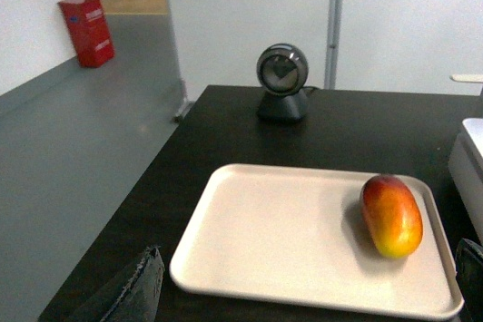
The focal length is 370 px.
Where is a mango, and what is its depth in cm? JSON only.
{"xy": [391, 215], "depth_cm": 38.6}
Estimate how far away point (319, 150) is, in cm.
59.2
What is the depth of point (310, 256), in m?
0.409
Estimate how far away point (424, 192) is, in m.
0.483
